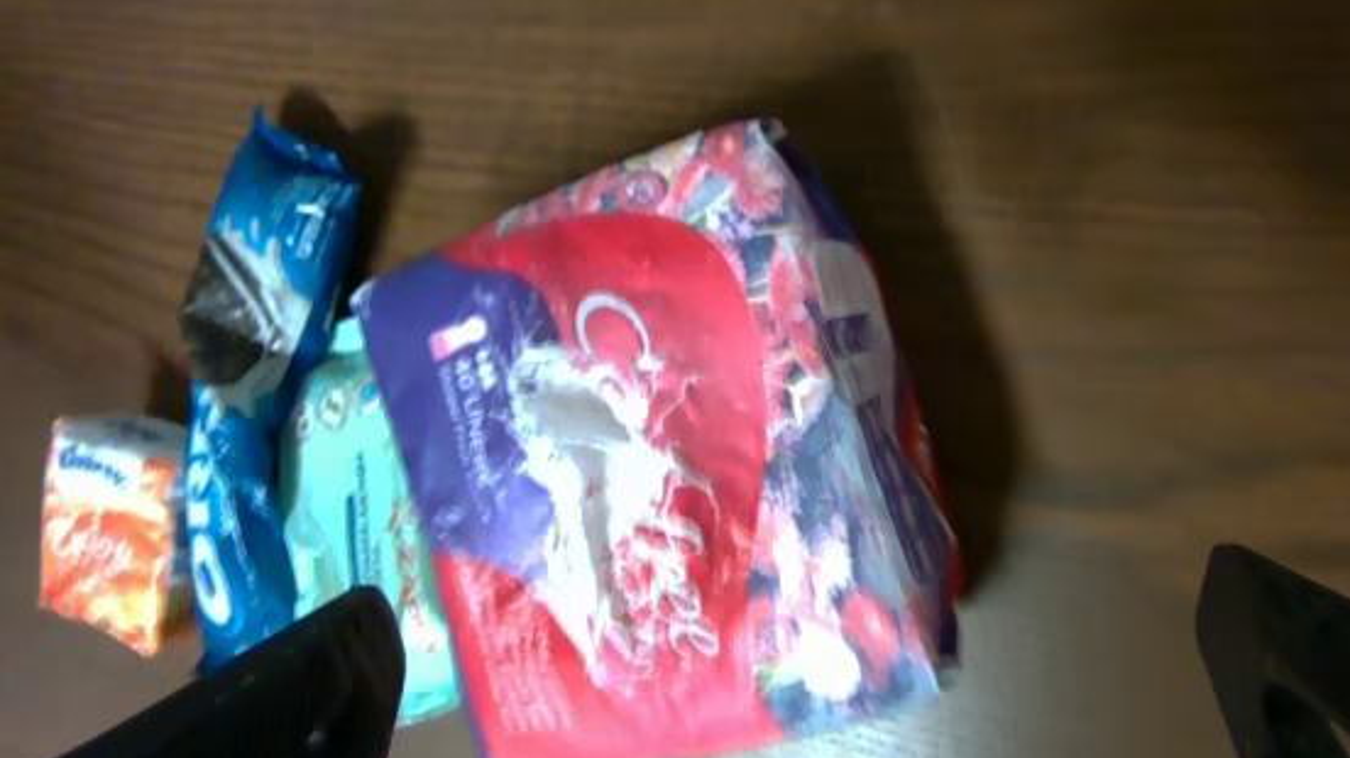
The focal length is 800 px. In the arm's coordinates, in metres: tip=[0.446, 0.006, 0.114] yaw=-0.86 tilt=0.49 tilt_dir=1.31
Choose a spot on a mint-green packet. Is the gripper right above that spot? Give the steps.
Mint-green packet: at (350, 519)
Where the gripper would land: (870, 516)
Gap right in the picture: about -0.157 m
Gap up in the picture: about -0.020 m
Picture right, in the arm's axes = (cos(yaw), sin(yaw)) = (cos(-0.86), sin(-0.86)) = (0.652, -0.758)
Picture up, in the arm's axes = (-sin(yaw), cos(yaw)) = (0.758, 0.652)
Move = gap right * picture right + gap up * picture up = -0.157 * (0.652, -0.758) + (-0.020) * (0.758, 0.652) = (-0.118, 0.106) m
Goal = tip + move = (0.446, 0.006) + (-0.118, 0.106) = (0.328, 0.112) m
Length of the move = sqrt((-0.118)^2 + 0.106^2) = 0.159 m
Lined up (within 0.02 m)? 0.159 >= 0.02, so no
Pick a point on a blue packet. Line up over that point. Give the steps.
Blue packet: at (280, 228)
Where the gripper would land: (870, 516)
Gap right in the picture: about -0.176 m
Gap up in the picture: about 0.065 m
Picture right, in the arm's axes = (cos(yaw), sin(yaw)) = (cos(-0.86), sin(-0.86)) = (0.652, -0.758)
Picture up, in the arm's axes = (-sin(yaw), cos(yaw)) = (0.758, 0.652)
Move = gap right * picture right + gap up * picture up = -0.176 * (0.652, -0.758) + 0.065 * (0.758, 0.652) = (-0.065, 0.176) m
Goal = tip + move = (0.446, 0.006) + (-0.065, 0.176) = (0.381, 0.182) m
Length of the move = sqrt((-0.065)^2 + 0.176^2) = 0.188 m
Already lined up (within 0.02 m)? 0.188 >= 0.02, so no
